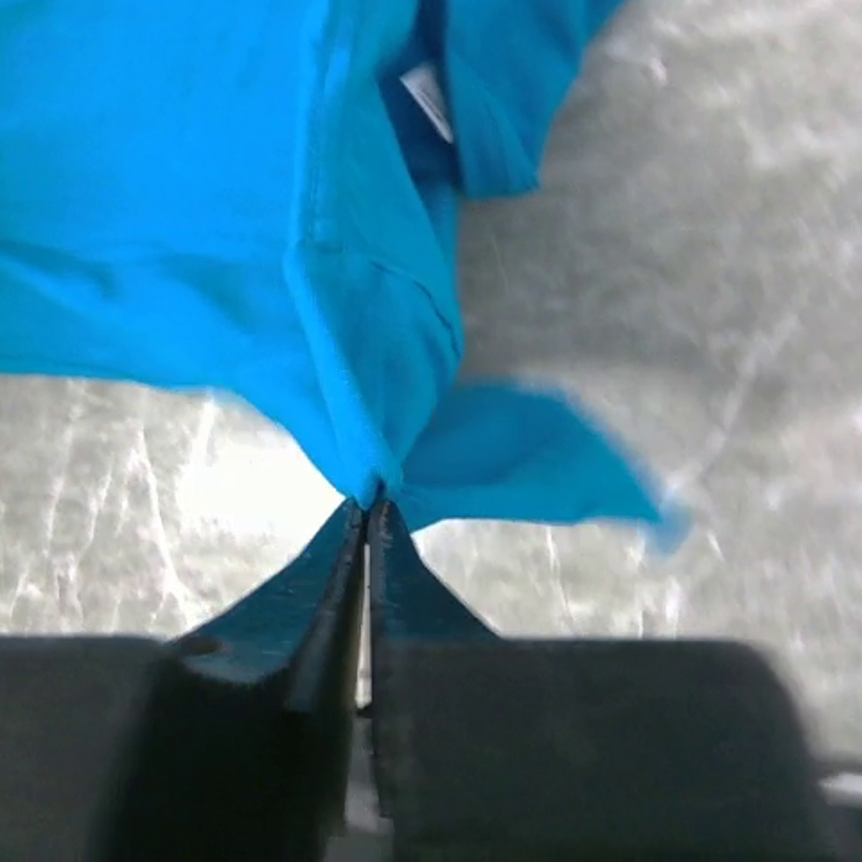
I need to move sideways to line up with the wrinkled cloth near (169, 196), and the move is 10.8 cm to the left.
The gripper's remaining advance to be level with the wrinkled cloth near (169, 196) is 22.9 cm.
